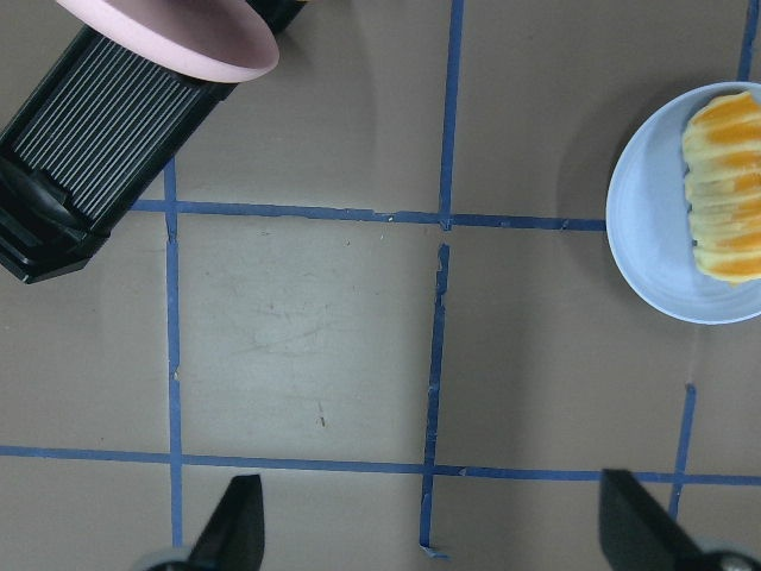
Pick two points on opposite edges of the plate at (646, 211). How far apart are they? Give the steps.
Physical span ≈ 18.8 cm
Opposite edges: (683, 94), (683, 319)
Span in the image = 319 - 94 = 225 px
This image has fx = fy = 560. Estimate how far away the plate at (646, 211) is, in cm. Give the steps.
Depth = focal length * physical span / span in the image = 560 * 18.8 / 225 = 46.8 cm
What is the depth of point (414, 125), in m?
0.471
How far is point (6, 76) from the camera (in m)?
0.460
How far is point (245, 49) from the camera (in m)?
0.388
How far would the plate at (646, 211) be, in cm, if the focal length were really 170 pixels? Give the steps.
Depth = focal length * physical span / span in the image = 170 * 18.8 / 225 = 14.2 cm
